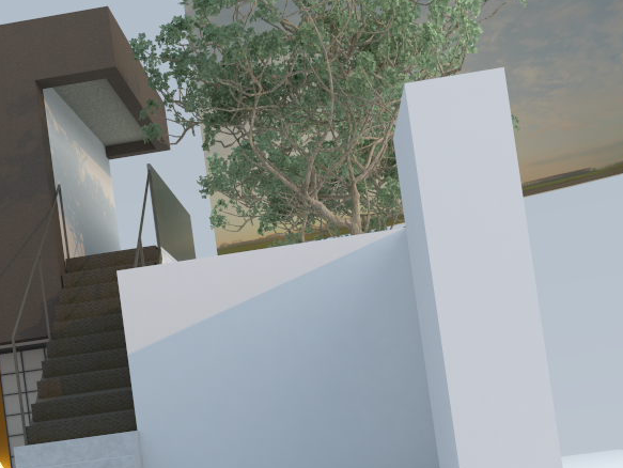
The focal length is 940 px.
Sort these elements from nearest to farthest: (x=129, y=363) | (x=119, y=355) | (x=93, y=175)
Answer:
(x=129, y=363) < (x=119, y=355) < (x=93, y=175)

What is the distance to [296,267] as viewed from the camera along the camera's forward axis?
877 centimetres

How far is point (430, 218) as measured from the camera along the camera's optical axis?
15.5ft

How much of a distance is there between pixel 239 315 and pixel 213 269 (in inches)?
19.6

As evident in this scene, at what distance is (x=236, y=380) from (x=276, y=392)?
382 millimetres

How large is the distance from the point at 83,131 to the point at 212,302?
5745mm

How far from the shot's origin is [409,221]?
214 inches

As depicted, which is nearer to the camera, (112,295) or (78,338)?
(78,338)

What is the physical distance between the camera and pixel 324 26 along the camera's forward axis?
10.9m

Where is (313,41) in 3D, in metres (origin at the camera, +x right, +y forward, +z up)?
(0.01, 9.90, 1.91)

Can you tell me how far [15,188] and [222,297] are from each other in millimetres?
3807

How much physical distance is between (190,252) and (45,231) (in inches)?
147

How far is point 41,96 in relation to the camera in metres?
11.6

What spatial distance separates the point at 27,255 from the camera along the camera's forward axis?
1106 centimetres

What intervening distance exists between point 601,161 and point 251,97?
12198 millimetres

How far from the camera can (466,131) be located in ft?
15.8

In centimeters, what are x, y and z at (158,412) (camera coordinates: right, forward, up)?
(-142, 857, -165)

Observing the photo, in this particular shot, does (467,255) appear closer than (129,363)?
Yes

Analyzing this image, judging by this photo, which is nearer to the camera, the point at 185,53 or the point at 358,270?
the point at 358,270

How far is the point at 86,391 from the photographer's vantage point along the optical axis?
931cm

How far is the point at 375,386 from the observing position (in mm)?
8564

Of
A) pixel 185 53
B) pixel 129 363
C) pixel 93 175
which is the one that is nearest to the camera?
pixel 129 363

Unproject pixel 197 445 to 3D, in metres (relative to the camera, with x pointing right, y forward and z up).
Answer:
(-1.05, 8.51, -1.93)
